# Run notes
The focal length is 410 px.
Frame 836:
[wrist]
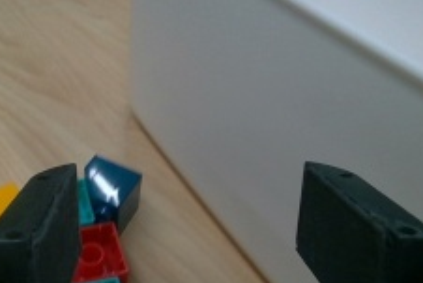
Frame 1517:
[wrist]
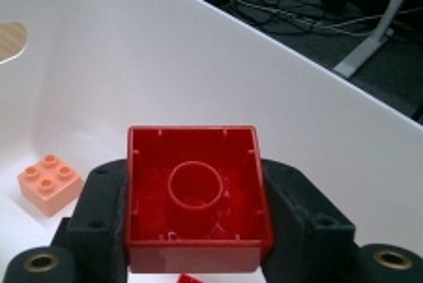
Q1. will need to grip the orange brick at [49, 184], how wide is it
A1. 3.7 centimetres.

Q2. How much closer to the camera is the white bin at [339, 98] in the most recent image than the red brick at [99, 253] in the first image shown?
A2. 3.3 centimetres.

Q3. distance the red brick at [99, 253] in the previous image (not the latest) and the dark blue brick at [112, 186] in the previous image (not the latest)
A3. 3.8 centimetres.

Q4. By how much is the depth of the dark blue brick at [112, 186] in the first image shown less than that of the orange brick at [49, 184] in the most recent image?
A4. 4.6 centimetres.

